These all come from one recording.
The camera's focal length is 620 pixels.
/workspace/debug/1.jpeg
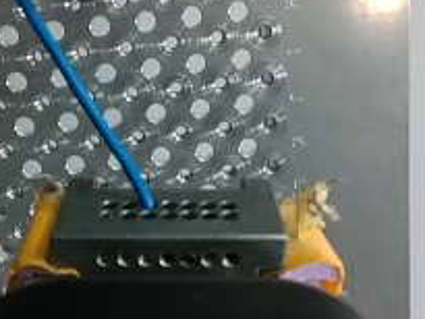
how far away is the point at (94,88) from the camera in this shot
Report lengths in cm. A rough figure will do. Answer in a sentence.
Along the camera's viewing axis, the point at (94,88) is 28cm out.
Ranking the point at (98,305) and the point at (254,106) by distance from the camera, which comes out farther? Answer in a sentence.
Between the point at (254,106) and the point at (98,305), the one that lies farther from the camera is the point at (254,106).
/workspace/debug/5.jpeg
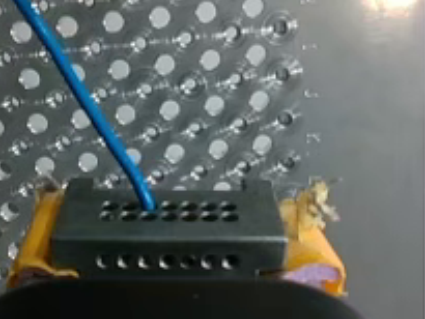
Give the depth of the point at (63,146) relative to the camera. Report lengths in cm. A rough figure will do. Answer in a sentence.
From the viewpoint of this photo, the point at (63,146) is 28cm away.
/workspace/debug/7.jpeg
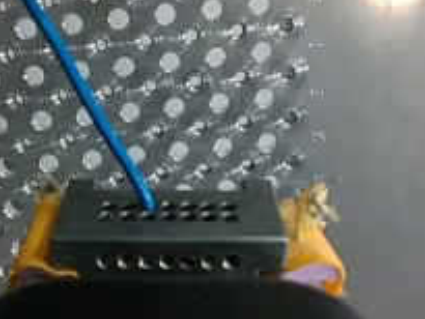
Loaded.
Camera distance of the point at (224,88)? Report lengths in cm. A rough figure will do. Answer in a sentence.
The point at (224,88) sits 28cm from the camera.
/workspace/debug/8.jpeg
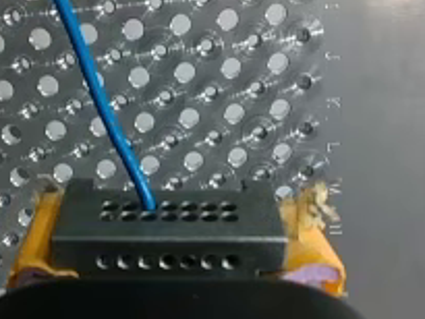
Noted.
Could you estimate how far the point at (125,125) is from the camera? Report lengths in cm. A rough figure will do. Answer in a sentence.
The point at (125,125) sits 28cm from the camera.
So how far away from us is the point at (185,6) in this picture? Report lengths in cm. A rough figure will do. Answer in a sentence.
From the lens, the point at (185,6) is about 26cm away.
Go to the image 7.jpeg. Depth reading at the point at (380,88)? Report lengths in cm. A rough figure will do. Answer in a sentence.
The range from the camera to the point at (380,88) is 28cm.
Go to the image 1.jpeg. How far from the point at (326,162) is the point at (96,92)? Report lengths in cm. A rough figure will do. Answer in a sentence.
A string stretched from the point at (96,92) to the point at (326,162) would measure 11cm.
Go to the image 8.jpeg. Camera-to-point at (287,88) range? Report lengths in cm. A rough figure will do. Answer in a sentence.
The distance from the camera to the point at (287,88) is 28cm.
